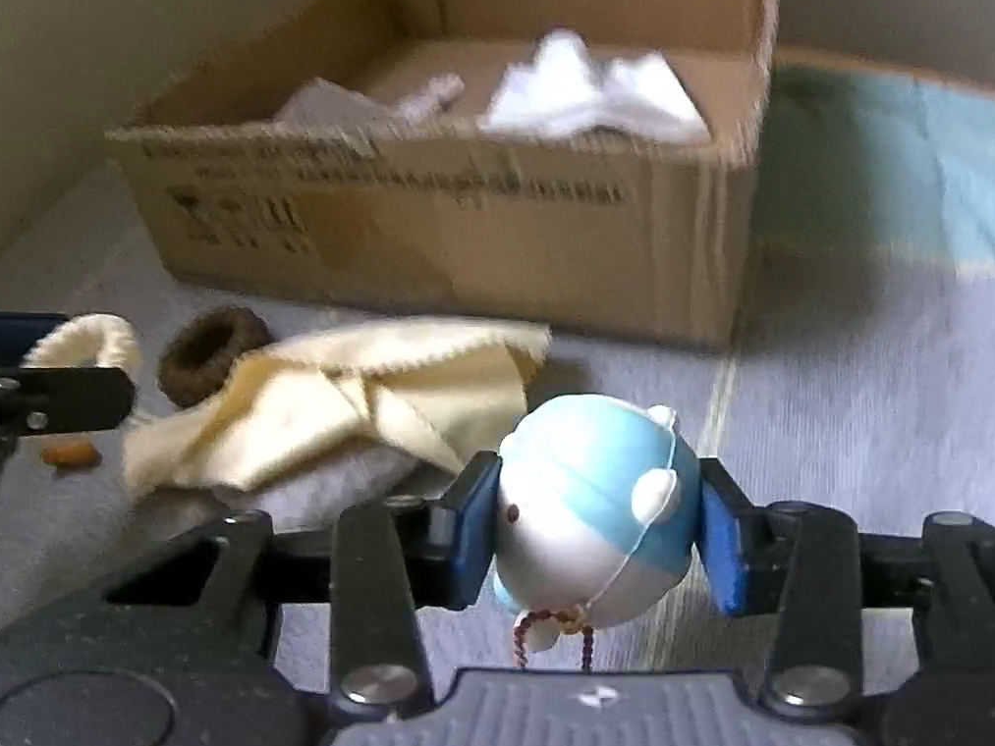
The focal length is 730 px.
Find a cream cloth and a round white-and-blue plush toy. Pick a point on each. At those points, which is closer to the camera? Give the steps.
Cream cloth: pixel (434, 390), depth ≈ 22.6 cm
Round white-and-blue plush toy: pixel (598, 482), depth ≈ 11.9 cm
Compare the depths: 11.9 < 22.6
Closer: round white-and-blue plush toy
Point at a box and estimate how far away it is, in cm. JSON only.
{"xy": [614, 235], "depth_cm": 22.6}
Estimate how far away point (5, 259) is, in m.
0.32
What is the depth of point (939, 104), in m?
0.40
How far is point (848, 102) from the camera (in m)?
0.39
